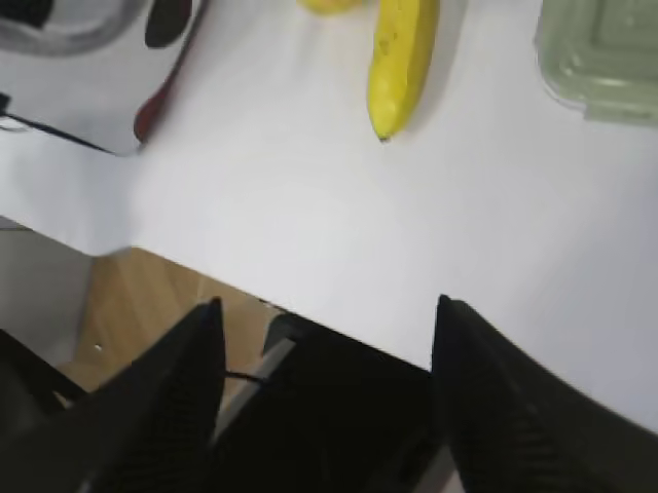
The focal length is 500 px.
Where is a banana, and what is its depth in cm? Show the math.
Position in the image: (400, 58)
Opposite edges: (372, 64), (426, 72)
Span in the image = sqrt((426 - 372)^2 + (72 - 64)^2) = 55 px
Real span ≈ 3.4 cm
Distance = focal length * real span / span in the image = 500 * 3.4 / 55 = 30.9 cm
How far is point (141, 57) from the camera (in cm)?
36.1
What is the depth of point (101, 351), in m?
1.60
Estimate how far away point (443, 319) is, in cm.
10.9
